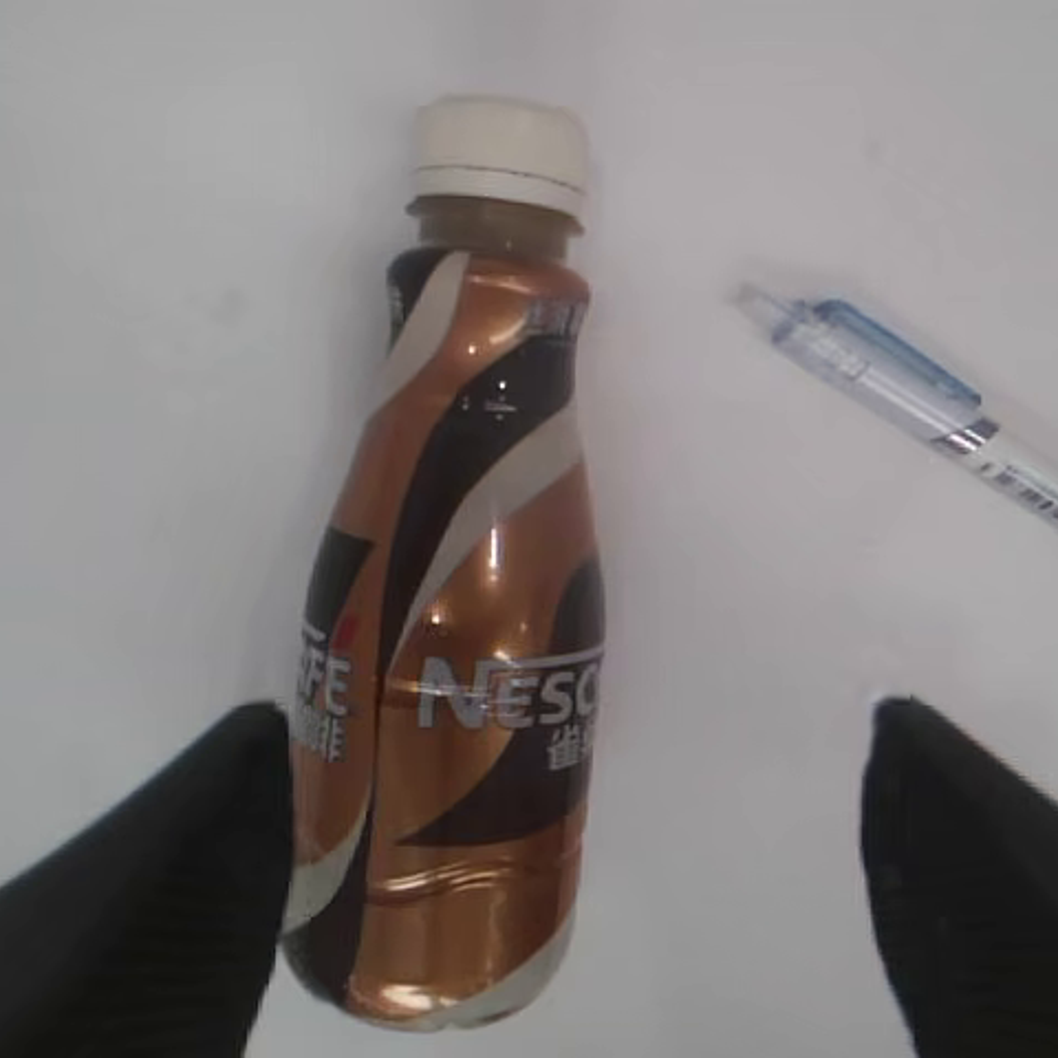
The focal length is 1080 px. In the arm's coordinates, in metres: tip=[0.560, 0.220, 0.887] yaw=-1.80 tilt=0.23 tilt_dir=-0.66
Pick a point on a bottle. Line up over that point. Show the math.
Bottle: pixel (472, 640)
Where the gripper would land: (535, 615)
Gap right in the image ~ -0.011 m
Gap up in the image ~ -0.004 m
Image right, in the arm's axes = (cos(yaw), sin(yaw)) = (cos(-1.80), sin(-1.80)) = (-0.227, -0.974)
Image up, in the arm's axes = (-sin(yaw), cos(yaw)) = (0.974, -0.227)
Move = gap right * image right + gap up * image up = -0.011 * (-0.227, -0.974) + (-0.004) * (0.974, -0.227) = (-0.001, 0.012) m
Target = tip + move = (0.560, 0.220) + (-0.001, 0.012) = (0.559, 0.232) m
Length of the move = sqrt((-0.001)**2 + 0.012**2) = 0.012 m
Lined up before the move (within 0.02 m)? 0.012 < 0.02, so yes
